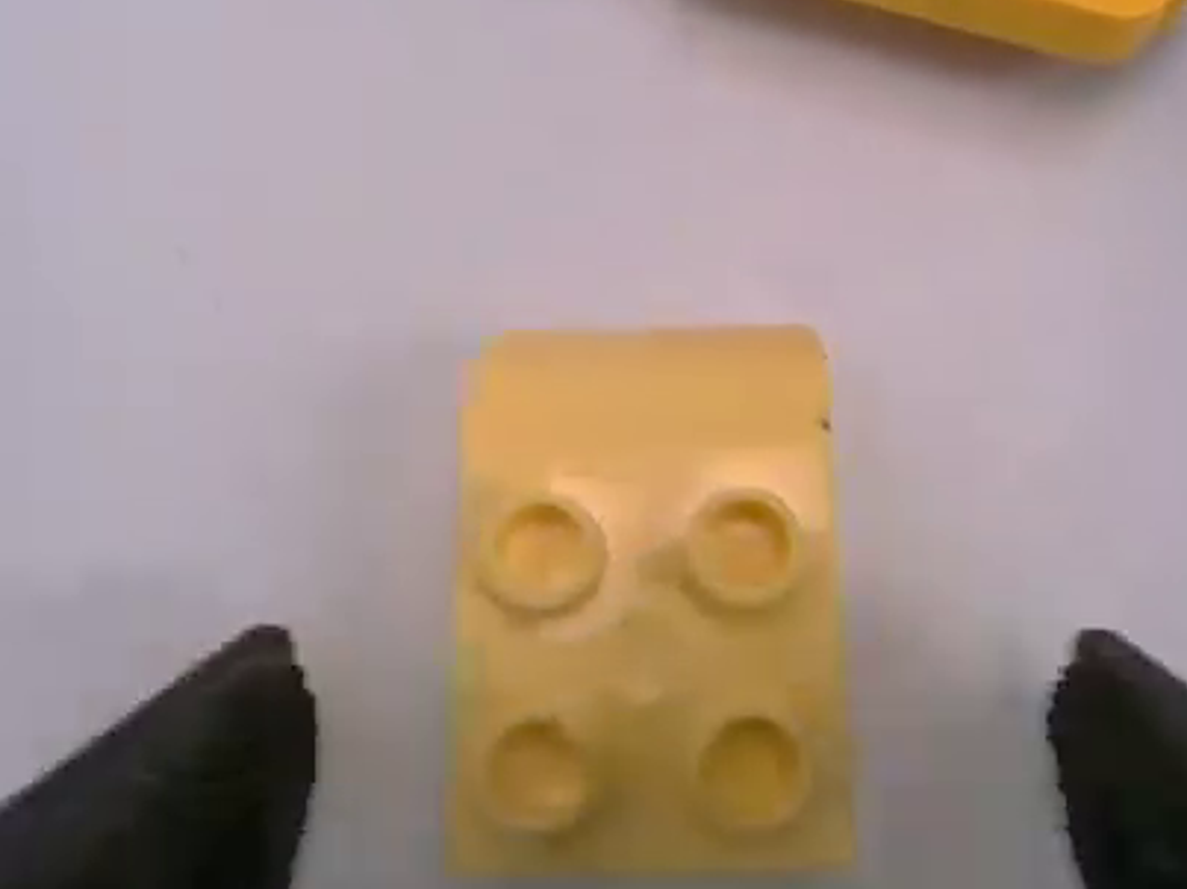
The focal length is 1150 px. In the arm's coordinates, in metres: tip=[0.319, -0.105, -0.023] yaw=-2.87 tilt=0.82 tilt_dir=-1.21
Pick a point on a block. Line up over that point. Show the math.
Block: pixel (649, 705)
Where the gripper would land: (676, 693)
Offset right in the image ≈ -0.001 m
Offset up in the image ≈ -0.001 m
Image right, in the arm's axes = (cos(yaw), sin(yaw)) = (cos(-2.87), sin(-2.87)) = (-0.963, -0.268)
Image up, in the arm's axes = (-sin(yaw), cos(yaw)) = (0.268, -0.963)
Move = offset right × image right + offset up × image up = -0.001 × (-0.963, -0.268) + (-0.001) × (0.268, -0.963) = (0.001, 0.001) m
Target = tip + move = (0.319, -0.105) + (0.001, 0.001) = (0.320, -0.104) m
Length of the move = √(0.001² + 0.001²) = 0.001 m
Already lined up (within 0.02 m)? 0.001 < 0.02, so yes
